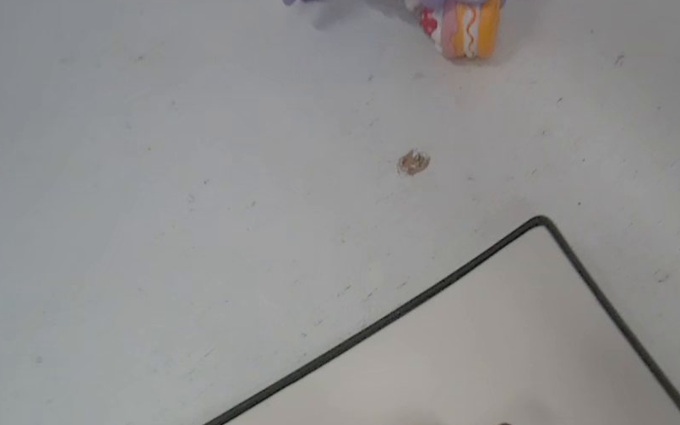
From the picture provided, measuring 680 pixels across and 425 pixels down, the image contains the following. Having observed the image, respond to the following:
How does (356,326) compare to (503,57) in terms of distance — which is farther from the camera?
(503,57)

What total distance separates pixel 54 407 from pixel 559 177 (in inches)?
7.28

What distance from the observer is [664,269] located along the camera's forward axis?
0.597ft

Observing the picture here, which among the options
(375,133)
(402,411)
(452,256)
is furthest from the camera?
(375,133)

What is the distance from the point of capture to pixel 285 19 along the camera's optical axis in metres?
0.262

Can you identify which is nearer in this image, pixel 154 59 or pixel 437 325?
pixel 437 325

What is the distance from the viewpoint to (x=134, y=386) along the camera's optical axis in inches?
6.91

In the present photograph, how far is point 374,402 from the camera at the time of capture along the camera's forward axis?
165 mm

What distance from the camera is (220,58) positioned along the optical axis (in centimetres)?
25.2

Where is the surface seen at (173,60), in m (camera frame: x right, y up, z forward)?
(-0.070, 0.058, 0.255)

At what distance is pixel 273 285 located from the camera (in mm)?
191

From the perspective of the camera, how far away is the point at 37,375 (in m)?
0.180

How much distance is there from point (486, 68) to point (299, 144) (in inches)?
3.14

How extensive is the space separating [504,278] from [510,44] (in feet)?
0.335

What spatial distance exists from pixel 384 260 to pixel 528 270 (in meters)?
0.047

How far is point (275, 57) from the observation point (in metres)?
0.250

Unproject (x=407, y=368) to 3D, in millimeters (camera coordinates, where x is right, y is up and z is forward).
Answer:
(21, -46, 170)

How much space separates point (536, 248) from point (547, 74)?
0.075 m

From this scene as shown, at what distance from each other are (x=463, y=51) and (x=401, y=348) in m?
0.118

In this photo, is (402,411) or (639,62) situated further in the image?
(639,62)

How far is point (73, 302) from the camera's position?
0.639 feet

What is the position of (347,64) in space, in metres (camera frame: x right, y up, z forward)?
(0.004, 0.054, 0.244)

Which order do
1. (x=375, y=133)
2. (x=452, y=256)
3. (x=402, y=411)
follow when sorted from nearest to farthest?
(x=402, y=411), (x=452, y=256), (x=375, y=133)
